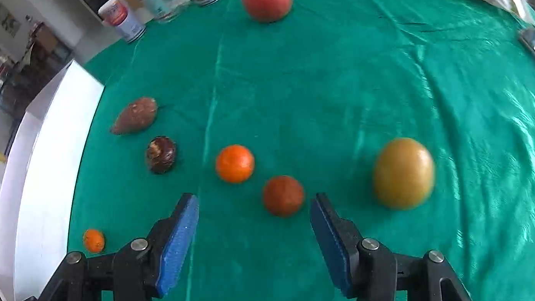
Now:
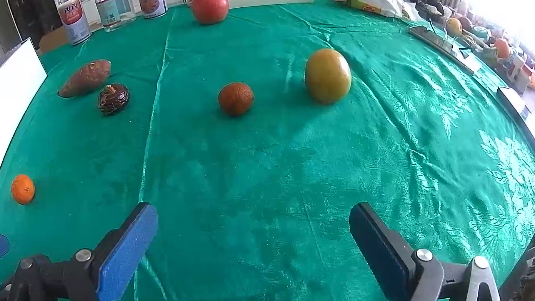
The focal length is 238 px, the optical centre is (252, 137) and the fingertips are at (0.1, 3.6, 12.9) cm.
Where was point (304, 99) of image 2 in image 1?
[369, 197]
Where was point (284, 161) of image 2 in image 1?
[318, 284]
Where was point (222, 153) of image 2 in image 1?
[263, 261]
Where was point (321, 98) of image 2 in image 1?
[388, 203]
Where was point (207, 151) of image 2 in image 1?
[248, 254]
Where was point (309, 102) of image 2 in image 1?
[373, 203]
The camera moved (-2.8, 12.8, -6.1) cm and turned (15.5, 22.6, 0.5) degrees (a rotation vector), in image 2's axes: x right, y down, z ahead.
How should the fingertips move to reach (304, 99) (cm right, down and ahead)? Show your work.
Match in image 1: (369, 197)
Lens distortion: large, but it mostly cancels out here
Corrected for the turn = (369, 197) rotated by (-15.5, -22.6, -0.5) degrees = (273, 261)
Parallax in y = 261 - 99 = 162 px
Pixels from centre = 261 - 137 = 124 px
Depth = (focal length · move down - pixels from centre · move ahead) / parallax = (238 · 12.8 - 124 · (-6.1)) / 162 = (3046.4 - (-756.4)) / 162 = 3802.8 / 162 = 23.5 cm
Right of the camera ≈ 5.4 cm
Down from the camera ≈ -3.8 cm
Offset = (right, down, depth) - fingertips = (5.4, -3.8, 23.5) - (0.1, 3.6, 12.9) = (5.3, -7.4, 10.6) cm
If I closed now, would that point be between the fingertips? no
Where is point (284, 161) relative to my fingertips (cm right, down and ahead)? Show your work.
Match in image 1: (318, 284)
Lens distortion: too large to triangulate
Depth by eye ≈ 18.4 cm
Right of the camera = (x - centre x) · depth / focal length = (284 - 252) · 18.4 / 238 = 2.5 cm
Down from the camera = (y - centre y) · depth / focal length = (161 - 137) · 18.4 / 238 = 1.9 cm
Offset = (right, down, depth) - fingertips = (2.5, 1.9, 18.4) - (0.1, 3.6, 12.9) = (2.4, -1.7, 5.5) cm
If I closed now, would that point be between the fingertips? no
